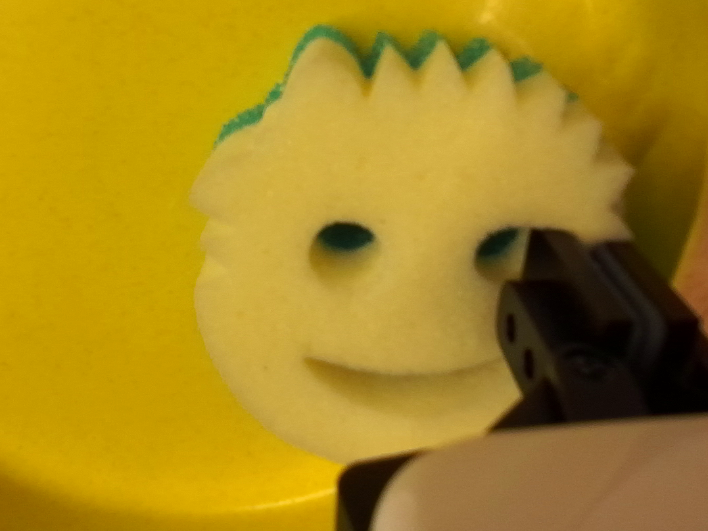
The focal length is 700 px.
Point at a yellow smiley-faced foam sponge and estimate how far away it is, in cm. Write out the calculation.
Position in the image: (382, 179)
Opposite edges: (262, 423), (508, 61)
Span in the image = sqrt((508 - 262)^2 + (423 - 61)^2) = 438 px
True span: about 9.5 cm
Depth = focal length * true span / span in the image = 700 * 9.5 / 438 = 15.2 cm
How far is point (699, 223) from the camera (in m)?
0.163
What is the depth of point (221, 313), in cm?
15.4
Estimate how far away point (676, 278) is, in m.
0.169
